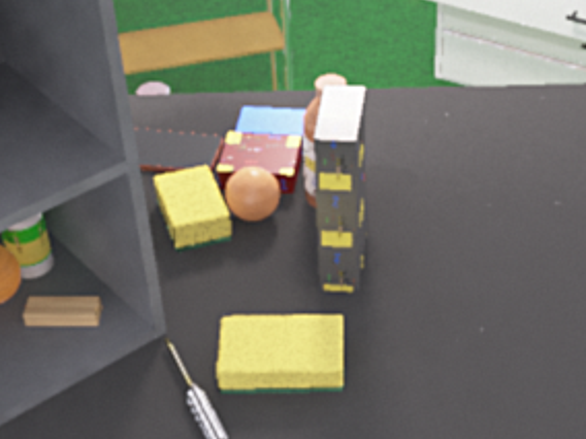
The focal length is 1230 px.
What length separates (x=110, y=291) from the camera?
4.052ft

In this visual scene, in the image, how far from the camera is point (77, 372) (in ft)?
3.778

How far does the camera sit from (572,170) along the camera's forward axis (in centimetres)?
137.6

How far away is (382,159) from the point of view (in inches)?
55.32
